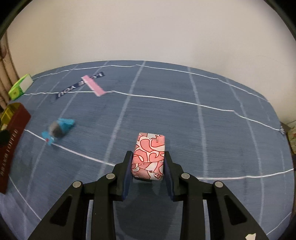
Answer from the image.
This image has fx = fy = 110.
Okay, the blue cloth at (203, 129) versus the pink sweet at (150, 155): which one's closer to the camera?

The pink sweet.

Is the pink sweet at (150, 155) more than 60 millimetres in width?

No.

What's the distance between the pink sweet at (150, 155) and the blue cloth at (203, 129)? No need to be exact.

100 millimetres.

